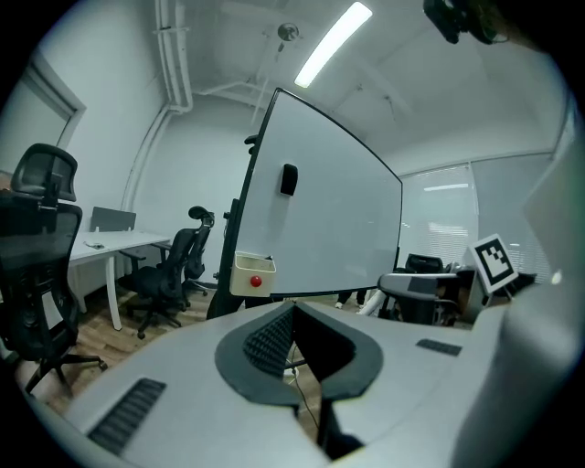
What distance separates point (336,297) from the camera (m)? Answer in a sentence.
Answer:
It's about 2.59 m away.
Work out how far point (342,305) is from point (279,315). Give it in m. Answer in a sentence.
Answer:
It comes to 2.69 m.
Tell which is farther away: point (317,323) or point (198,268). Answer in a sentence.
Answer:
Point (198,268) is the farther one.
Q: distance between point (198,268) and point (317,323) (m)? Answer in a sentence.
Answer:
My estimate is 2.04 m.
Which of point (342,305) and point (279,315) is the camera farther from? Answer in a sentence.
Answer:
That would be point (342,305).
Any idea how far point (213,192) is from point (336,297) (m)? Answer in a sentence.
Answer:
That's roughly 2.97 m.
